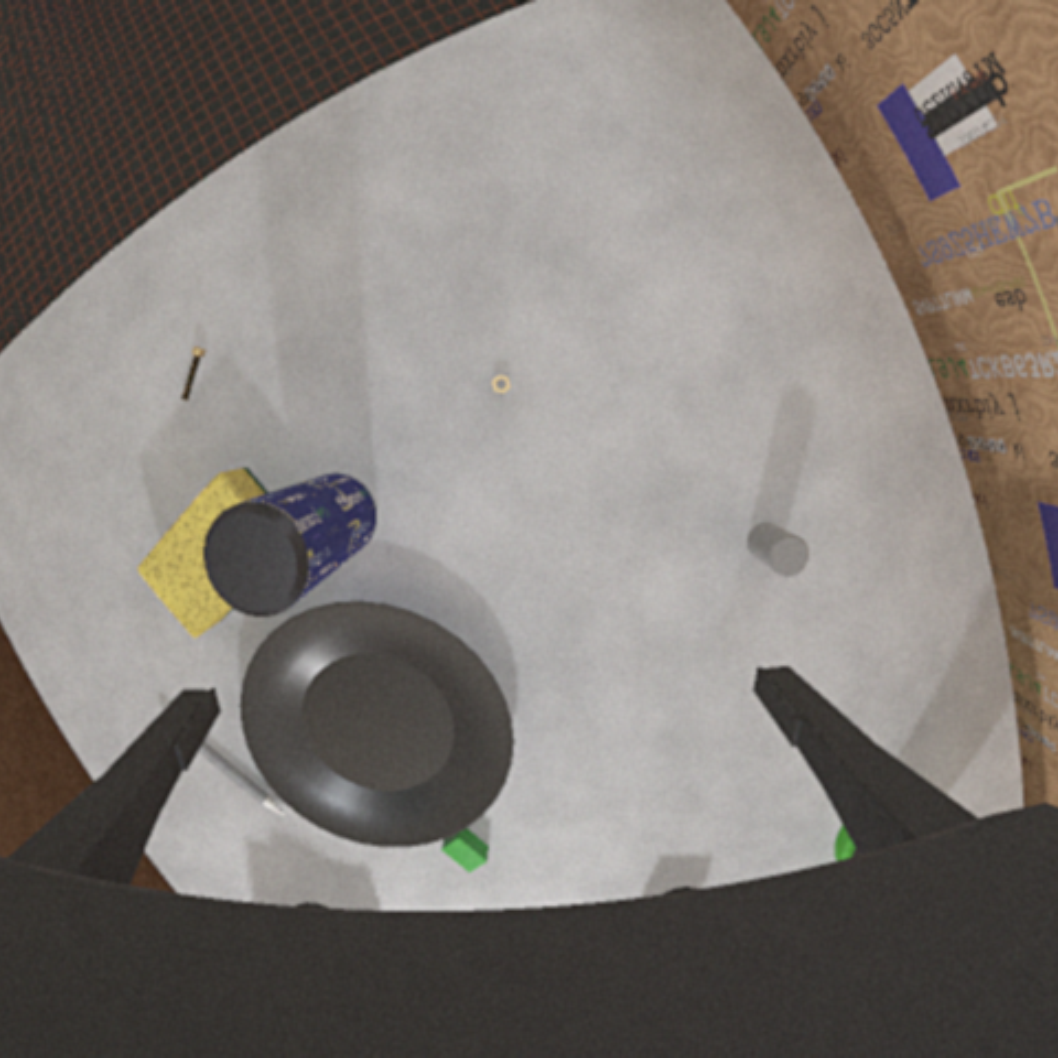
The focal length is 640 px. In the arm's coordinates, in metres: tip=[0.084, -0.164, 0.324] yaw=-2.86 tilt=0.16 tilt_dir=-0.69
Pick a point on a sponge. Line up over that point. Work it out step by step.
Sponge: pixel (184, 554)
Spot straight below the gripper: (520, 499)
Offset right in the picture: about -0.209 m
Offset up in the picture: about -0.023 m
Picture right, in the arm's axes = (cos(yaw), sin(yaw)) = (cos(-2.86), sin(-2.86)) = (-0.961, -0.278)
Picture up, in the arm's axes = (-sin(yaw), cos(yaw)) = (0.278, -0.961)
Move = offset right * picture right + offset up * picture up = -0.209 * (-0.961, -0.278) + (-0.023) * (0.278, -0.961) = (0.194, 0.080) m
New position = tip + move = (0.084, -0.164) + (0.194, 0.080) = (0.278, -0.084) m
Distance to move = sqrt(0.194^2 + 0.080^2) = 0.210 m
Lined up before moving (within 0.02 m)? 0.210 >= 0.02, so no
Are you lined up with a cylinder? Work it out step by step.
Cylinder: pixel (779, 549)
Spot straight below the gripper: (520, 499)
Offset right in the picture: about 0.148 m
Offset up in the picture: about -0.025 m
Picture right, in the arm's axes = (cos(yaw), sin(yaw)) = (cos(-2.86), sin(-2.86)) = (-0.961, -0.278)
Picture up, in the arm's axes = (-sin(yaw), cos(yaw)) = (0.278, -0.961)
Move = offset right * picture right + offset up * picture up = 0.148 * (-0.961, -0.278) + (-0.025) * (0.278, -0.961) = (-0.149, -0.017) m
New position = tip + move = (0.084, -0.164) + (-0.149, -0.017) = (-0.065, -0.181) m
Distance to move = sqrt((-0.149)^2 + (-0.017)^2) = 0.150 m
Lined up (within 0.02 m)? 0.150 >= 0.02, so no
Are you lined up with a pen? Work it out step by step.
Pen: pixel (239, 776)
Spot straight below the gripper: (520, 499)
Offset right in the picture: about -0.215 m
Offset up in the picture: about -0.202 m
Picture right, in the arm's axes = (cos(yaw), sin(yaw)) = (cos(-2.86), sin(-2.86)) = (-0.961, -0.278)
Picture up, in the arm's axes = (-sin(yaw), cos(yaw)) = (0.278, -0.961)
Move = offset right * picture right + offset up * picture up = -0.215 * (-0.961, -0.278) + (-0.202) * (0.278, -0.961) = (0.150, 0.254) m
New position = tip + move = (0.084, -0.164) + (0.150, 0.254) = (0.234, 0.090) m
Distance to move = sqrt(0.150^2 + 0.254^2) = 0.295 m
Lined up (within 0.02 m)? 0.295 >= 0.02, so no
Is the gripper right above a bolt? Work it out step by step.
Bolt: pixel (192, 371)
Spot straight below the gripper: (520, 499)
Offset right in the picture: about -0.211 m
Offset up in the picture: about 0.092 m
Picture right, in the arm's axes = (cos(yaw), sin(yaw)) = (cos(-2.86), sin(-2.86)) = (-0.961, -0.278)
Picture up, in the arm's axes = (-sin(yaw), cos(yaw)) = (0.278, -0.961)
Move = offset right * picture right + offset up * picture up = -0.211 * (-0.961, -0.278) + 0.092 * (0.278, -0.961) = (0.228, -0.030) m
New position = tip + move = (0.084, -0.164) + (0.228, -0.030) = (0.312, -0.194) m
Distance to move = sqrt(0.228^2 + (-0.030)^2) = 0.230 m
Lined up (within 0.02 m)? 0.230 >= 0.02, so no
